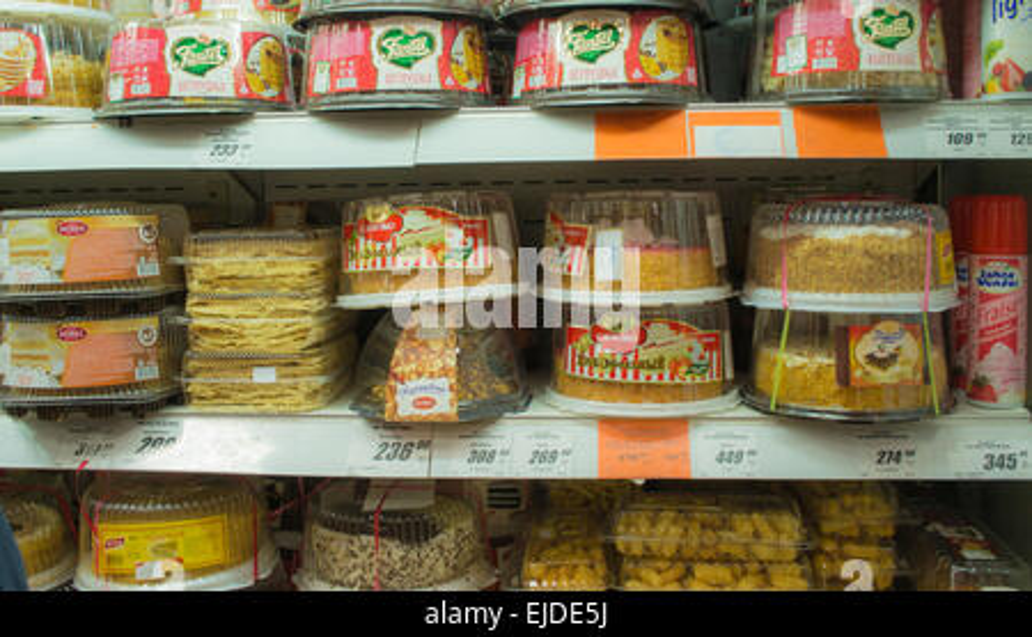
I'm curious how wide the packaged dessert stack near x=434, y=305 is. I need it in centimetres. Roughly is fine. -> It measures about 21 cm.
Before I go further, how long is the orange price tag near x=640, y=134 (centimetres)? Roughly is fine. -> It's about 10 cm long.
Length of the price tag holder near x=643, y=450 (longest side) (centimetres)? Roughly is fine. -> My estimate is 10 cm.
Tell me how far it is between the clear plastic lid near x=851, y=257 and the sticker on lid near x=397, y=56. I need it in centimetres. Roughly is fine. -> approx 54 cm
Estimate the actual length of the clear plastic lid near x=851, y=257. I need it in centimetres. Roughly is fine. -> That's around 22 cm.
